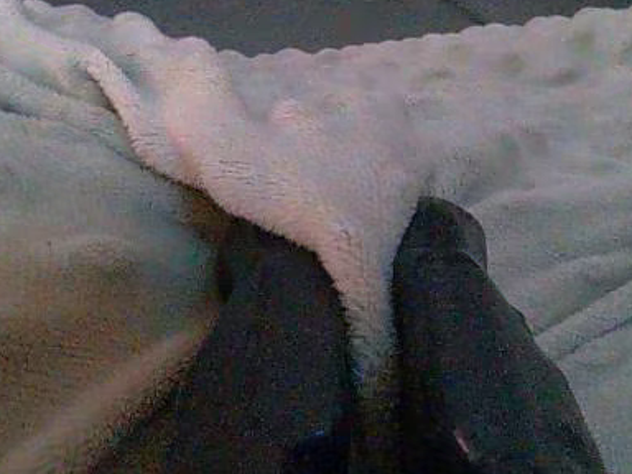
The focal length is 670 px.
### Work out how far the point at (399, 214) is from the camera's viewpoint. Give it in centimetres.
About 8.4 centimetres from the camera.

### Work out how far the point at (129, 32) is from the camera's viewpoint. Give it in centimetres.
About 14.0 centimetres from the camera.

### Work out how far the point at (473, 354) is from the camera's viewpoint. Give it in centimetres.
About 6.4 centimetres from the camera.

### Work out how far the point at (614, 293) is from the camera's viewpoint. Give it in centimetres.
About 11.0 centimetres from the camera.

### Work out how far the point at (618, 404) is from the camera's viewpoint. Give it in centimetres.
About 9.7 centimetres from the camera.

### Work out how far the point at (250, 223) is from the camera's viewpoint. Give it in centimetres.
About 8.3 centimetres from the camera.

